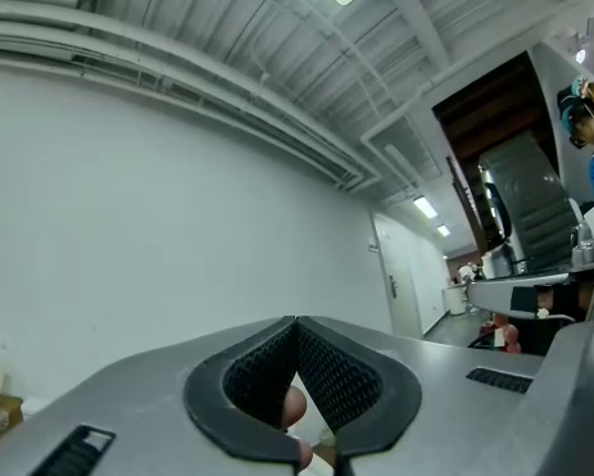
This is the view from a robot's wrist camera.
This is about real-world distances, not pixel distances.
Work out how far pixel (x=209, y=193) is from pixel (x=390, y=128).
6.4ft
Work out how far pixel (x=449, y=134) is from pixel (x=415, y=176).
2.6ft
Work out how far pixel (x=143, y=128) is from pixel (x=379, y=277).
8.8ft
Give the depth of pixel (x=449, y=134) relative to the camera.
5.1ft
